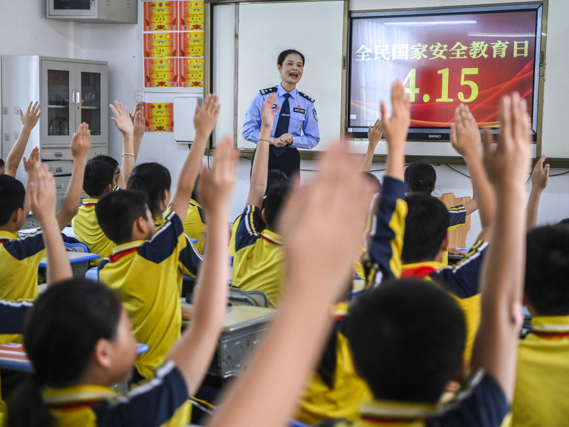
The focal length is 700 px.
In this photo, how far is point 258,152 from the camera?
3009mm

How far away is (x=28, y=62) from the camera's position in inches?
261

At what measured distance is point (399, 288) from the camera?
0.97 meters

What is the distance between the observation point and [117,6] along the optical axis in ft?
22.7

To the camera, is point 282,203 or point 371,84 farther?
point 371,84

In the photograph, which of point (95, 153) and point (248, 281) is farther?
point (95, 153)

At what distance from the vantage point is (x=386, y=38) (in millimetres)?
6037

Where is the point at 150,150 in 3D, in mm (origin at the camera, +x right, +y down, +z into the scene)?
(-1394, -657, 7222)

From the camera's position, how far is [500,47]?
570 centimetres

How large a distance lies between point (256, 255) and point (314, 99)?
3646 millimetres

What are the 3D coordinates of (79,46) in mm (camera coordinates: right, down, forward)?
(-2201, -1795, 7479)

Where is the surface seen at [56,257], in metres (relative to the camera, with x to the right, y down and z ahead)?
(-0.56, 0.11, 1.72)

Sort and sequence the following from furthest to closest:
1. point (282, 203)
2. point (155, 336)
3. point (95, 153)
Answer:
point (95, 153) → point (282, 203) → point (155, 336)

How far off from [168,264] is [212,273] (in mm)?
1239

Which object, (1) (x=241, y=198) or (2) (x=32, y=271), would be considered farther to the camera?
(1) (x=241, y=198)

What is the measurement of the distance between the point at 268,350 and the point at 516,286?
0.60 m

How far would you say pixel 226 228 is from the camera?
3.40 ft

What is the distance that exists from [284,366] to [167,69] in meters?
6.76

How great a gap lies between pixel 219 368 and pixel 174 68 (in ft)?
16.7

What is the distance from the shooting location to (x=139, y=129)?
13.8 ft

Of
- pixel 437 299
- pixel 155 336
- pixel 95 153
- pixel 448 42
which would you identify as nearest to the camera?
pixel 437 299

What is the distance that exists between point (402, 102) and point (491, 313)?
0.65 metres

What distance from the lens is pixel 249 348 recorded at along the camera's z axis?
2452mm
